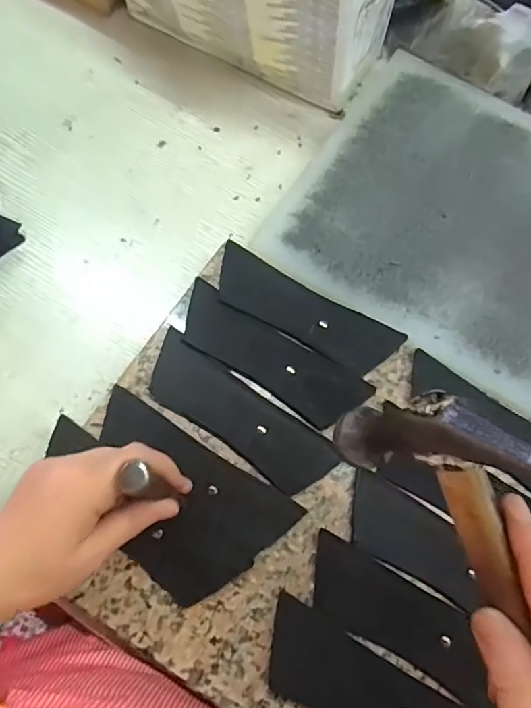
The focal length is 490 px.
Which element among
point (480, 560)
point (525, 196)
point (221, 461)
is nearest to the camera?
point (480, 560)

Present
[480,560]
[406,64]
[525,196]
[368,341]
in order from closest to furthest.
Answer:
[480,560]
[368,341]
[525,196]
[406,64]

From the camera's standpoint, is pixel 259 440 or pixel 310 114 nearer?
pixel 259 440

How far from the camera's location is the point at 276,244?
17.03 inches

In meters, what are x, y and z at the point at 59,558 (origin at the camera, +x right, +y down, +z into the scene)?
(-0.111, 0.110, 0.265)

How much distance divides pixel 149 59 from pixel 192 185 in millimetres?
177

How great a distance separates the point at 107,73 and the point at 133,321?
0.298 metres

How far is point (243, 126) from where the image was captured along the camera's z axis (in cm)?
52.5

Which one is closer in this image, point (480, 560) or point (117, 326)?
point (480, 560)

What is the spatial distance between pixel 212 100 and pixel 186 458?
391mm

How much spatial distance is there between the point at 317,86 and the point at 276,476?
0.401 m

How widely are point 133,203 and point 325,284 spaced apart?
20.4 centimetres

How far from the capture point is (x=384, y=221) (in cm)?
45.1

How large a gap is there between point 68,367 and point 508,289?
38.8 cm

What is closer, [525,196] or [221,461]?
[221,461]

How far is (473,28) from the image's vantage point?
49.7 cm

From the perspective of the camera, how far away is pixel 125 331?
430mm

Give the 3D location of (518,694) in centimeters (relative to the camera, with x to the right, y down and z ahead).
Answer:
(10.2, 13.8, 19.7)

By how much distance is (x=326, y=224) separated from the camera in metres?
0.445

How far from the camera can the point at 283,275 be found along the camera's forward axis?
1.389 feet

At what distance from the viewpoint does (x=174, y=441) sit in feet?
1.207

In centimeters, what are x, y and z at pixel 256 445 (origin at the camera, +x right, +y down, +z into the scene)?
(-0.7, 7.0, 37.3)

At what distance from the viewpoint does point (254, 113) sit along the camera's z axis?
1.757 ft
